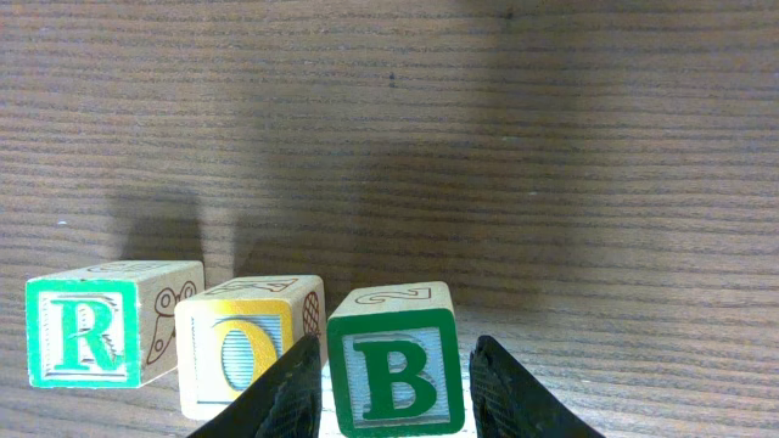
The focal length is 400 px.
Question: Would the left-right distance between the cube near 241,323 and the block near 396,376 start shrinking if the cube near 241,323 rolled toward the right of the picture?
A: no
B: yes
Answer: B

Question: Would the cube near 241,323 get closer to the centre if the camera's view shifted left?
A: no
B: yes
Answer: B

